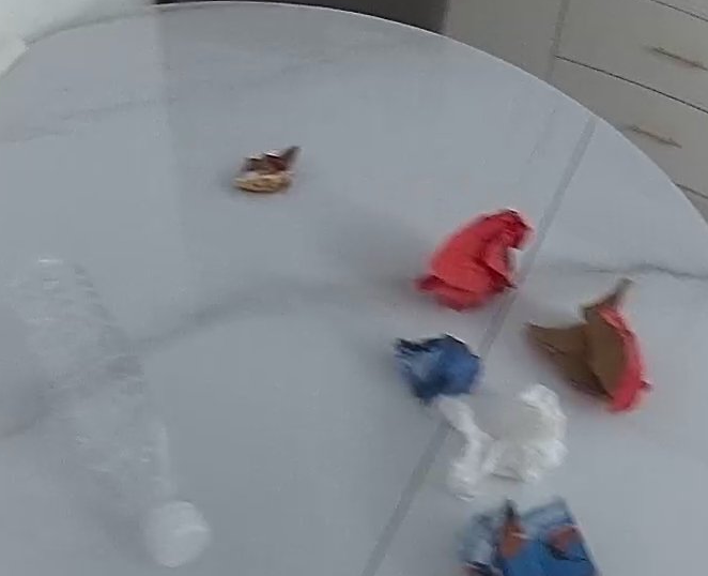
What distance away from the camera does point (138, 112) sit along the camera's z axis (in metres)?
0.675

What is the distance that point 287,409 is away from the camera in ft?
1.267

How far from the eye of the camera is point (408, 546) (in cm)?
32.2

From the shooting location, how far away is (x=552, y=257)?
1.682ft

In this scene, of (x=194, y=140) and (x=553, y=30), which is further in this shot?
(x=553, y=30)

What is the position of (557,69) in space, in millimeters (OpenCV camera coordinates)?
(651, -747, 2036)

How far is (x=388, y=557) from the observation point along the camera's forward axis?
0.317 metres

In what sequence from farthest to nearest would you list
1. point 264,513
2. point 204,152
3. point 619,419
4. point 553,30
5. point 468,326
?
1. point 553,30
2. point 204,152
3. point 468,326
4. point 619,419
5. point 264,513

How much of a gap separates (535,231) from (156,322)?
0.308 m

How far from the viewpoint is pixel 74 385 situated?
0.392 metres

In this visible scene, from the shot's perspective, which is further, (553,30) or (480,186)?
(553,30)

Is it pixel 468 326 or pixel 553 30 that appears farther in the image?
pixel 553 30

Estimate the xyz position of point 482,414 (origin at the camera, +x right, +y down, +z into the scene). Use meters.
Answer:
(0.072, 0.069, 0.359)

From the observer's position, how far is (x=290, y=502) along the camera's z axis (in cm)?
33.9

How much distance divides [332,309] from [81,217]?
24.2cm

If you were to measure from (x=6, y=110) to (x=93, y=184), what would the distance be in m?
0.260

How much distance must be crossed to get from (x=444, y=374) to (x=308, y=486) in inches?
3.94

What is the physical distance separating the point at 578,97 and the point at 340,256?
1844 mm

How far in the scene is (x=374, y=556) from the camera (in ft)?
1.042

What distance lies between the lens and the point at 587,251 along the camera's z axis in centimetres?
52.5

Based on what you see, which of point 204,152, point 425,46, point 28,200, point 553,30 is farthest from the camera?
point 553,30

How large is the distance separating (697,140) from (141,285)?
79.04 inches

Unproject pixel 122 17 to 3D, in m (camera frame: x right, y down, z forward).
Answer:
(-0.358, -0.442, 0.943)
